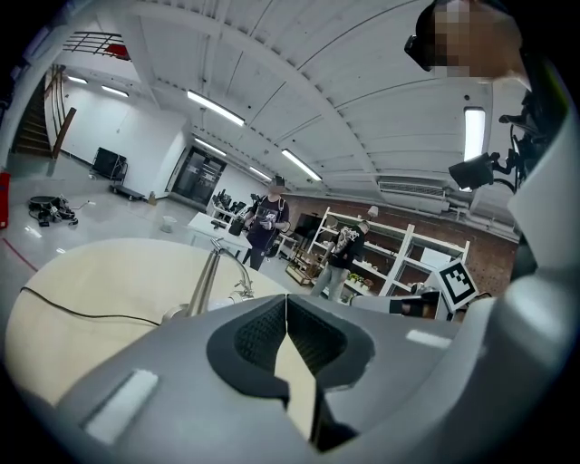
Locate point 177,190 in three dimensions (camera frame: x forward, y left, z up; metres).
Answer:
(4.217, 4.106, 1.441)

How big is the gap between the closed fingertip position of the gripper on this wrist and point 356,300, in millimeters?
123

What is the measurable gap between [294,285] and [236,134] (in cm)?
447.5

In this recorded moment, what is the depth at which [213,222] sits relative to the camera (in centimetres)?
139.1

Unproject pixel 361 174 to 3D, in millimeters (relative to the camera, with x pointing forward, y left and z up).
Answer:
(2573, -1579, 1162)

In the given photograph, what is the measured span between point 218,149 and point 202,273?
17.297 feet

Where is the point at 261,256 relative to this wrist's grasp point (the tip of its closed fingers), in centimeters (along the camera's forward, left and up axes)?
(155.7, 32.3, -29.5)

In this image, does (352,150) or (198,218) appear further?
(352,150)

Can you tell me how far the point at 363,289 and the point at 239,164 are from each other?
549.5cm

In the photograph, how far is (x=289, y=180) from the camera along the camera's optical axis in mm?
5103

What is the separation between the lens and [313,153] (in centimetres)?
305.8

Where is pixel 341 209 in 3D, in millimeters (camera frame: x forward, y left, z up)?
(4023, -1684, 598)

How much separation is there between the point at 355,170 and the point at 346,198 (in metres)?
1.180

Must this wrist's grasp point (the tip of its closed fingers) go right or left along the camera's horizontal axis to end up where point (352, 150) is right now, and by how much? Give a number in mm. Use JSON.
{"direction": "right", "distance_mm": 1106}

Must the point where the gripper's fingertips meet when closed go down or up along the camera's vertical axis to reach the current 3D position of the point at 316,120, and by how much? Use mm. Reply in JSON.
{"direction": "up", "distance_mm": 1915}

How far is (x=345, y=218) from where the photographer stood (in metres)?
3.174

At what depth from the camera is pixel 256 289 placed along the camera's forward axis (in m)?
0.636

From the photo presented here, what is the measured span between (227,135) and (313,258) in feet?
14.977

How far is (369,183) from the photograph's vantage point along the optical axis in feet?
9.903

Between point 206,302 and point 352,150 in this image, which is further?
point 352,150

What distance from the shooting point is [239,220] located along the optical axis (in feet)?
4.745

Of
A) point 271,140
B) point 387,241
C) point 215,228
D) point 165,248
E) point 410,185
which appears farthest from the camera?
point 271,140

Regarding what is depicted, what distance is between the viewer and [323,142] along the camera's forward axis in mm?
2475

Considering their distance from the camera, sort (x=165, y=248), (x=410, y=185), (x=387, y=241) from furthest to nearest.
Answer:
(x=387, y=241), (x=410, y=185), (x=165, y=248)

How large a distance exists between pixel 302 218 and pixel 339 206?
1320mm

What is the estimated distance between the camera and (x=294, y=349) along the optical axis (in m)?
0.350
